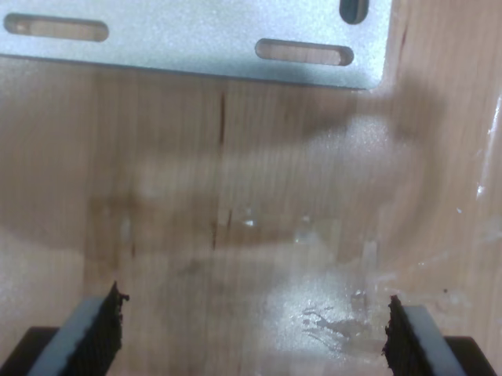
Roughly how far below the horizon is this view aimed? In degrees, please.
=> 80°
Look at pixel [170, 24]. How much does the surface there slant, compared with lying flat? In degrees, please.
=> 3°
